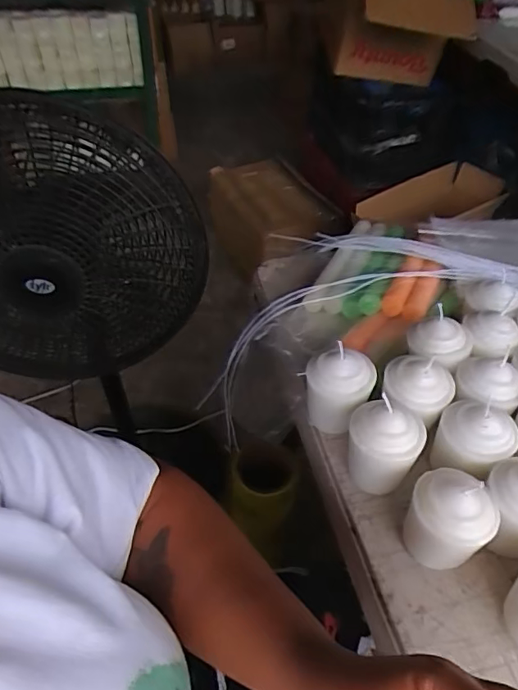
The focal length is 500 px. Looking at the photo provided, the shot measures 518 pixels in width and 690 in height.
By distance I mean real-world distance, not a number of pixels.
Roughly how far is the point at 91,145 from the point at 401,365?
0.484 metres

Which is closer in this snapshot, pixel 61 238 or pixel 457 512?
pixel 457 512

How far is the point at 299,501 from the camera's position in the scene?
0.742 meters

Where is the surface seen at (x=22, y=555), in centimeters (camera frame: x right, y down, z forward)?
(-10.9, 9.7, 23.2)

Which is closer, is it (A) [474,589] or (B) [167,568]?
(B) [167,568]

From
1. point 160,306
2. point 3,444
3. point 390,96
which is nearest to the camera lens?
point 3,444

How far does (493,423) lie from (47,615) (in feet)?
1.059

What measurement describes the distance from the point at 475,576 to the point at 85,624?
28.2 centimetres

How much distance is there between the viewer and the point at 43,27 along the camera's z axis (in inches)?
62.61

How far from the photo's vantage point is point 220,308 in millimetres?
1676

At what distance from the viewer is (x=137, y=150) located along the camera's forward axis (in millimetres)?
647

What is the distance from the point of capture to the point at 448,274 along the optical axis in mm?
563

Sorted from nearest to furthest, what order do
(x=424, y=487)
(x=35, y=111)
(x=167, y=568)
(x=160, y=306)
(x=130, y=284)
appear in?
(x=167, y=568) → (x=424, y=487) → (x=35, y=111) → (x=130, y=284) → (x=160, y=306)

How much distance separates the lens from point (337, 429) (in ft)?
1.483

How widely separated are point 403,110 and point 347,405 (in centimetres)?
137.0

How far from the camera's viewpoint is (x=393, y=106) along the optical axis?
1514 millimetres

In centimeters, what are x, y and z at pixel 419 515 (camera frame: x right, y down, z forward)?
(11.1, 11.8, 34.8)

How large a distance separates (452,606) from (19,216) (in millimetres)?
606

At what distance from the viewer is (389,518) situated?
404mm

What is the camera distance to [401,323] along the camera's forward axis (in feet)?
1.693

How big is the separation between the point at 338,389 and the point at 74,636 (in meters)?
0.258

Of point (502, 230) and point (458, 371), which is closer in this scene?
point (458, 371)

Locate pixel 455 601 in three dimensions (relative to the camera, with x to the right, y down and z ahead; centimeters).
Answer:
(14.1, 18.4, 36.2)
